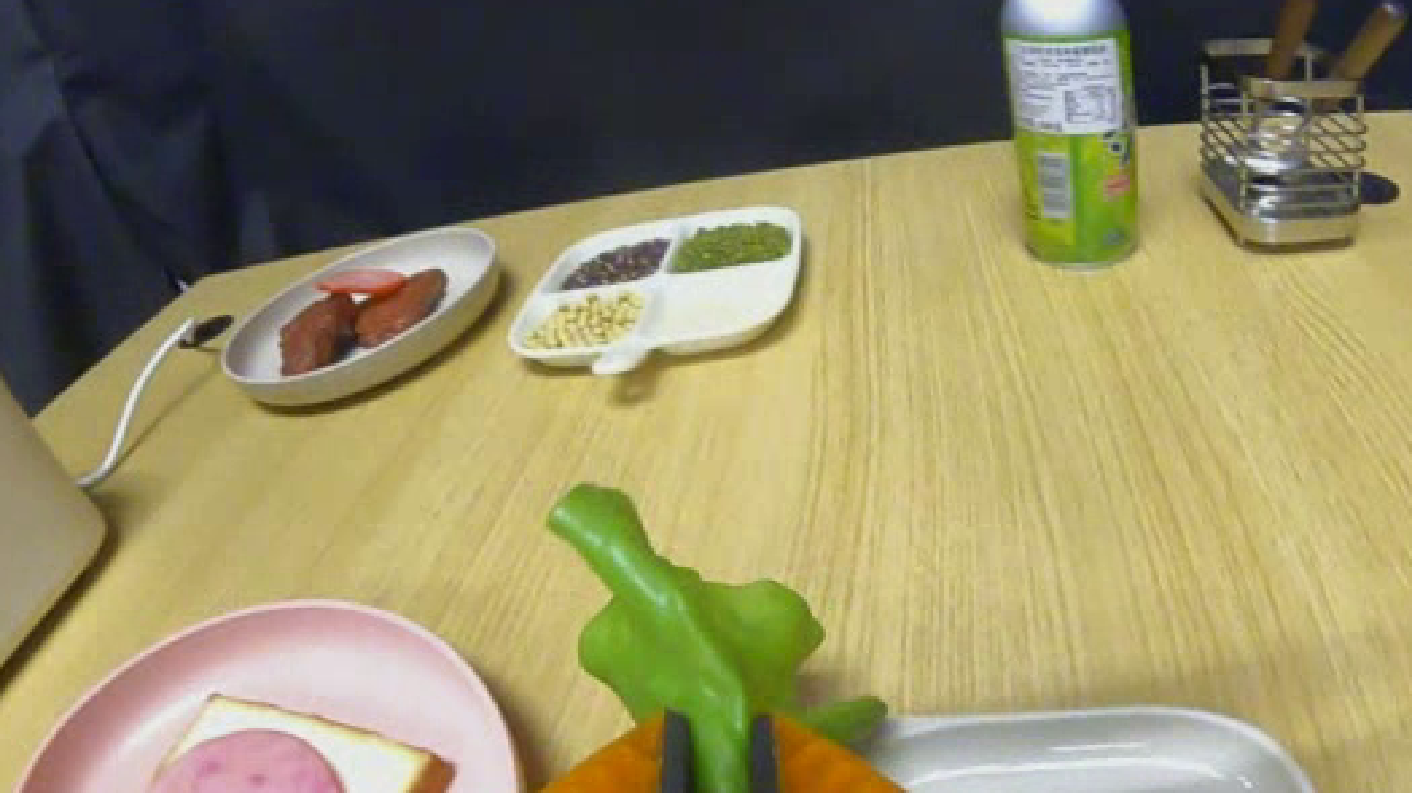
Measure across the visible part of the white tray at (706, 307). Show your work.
Real size ≈ 16.5 cm
Edges: (512, 326), (802, 256)
Apparent size = √((802 − 512)² + (326 − 256)²) = 298 px
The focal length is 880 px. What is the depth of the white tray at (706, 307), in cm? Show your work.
Distance = focal length × real size / apparent size = 880 × 16.5 / 298 = 48.7 cm
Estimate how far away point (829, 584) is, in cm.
27.4
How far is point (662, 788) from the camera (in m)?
0.113
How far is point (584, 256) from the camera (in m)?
0.549
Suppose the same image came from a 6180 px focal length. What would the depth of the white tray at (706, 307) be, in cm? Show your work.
Distance = focal length × real size / apparent size = 6180 × 16.5 / 298 = 342.2 cm
